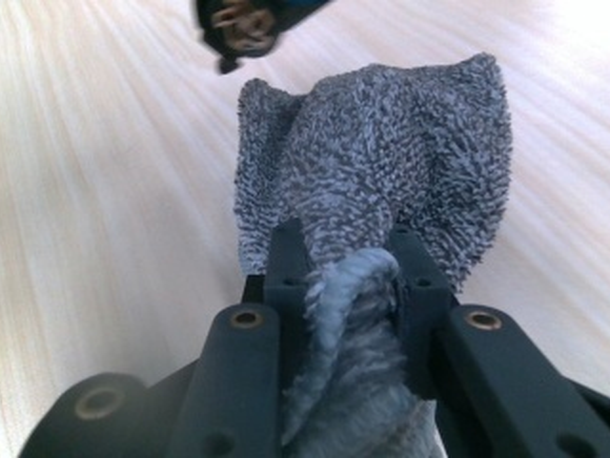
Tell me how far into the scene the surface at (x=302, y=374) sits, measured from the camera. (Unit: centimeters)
7.8 centimeters
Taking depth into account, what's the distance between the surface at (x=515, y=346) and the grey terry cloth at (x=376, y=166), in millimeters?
48 millimeters
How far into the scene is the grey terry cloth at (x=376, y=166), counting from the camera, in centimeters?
9.6 centimeters
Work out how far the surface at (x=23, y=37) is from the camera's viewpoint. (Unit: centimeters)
30.6 centimeters
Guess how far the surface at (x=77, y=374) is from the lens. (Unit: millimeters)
164 millimeters
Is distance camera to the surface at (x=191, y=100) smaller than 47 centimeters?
Yes
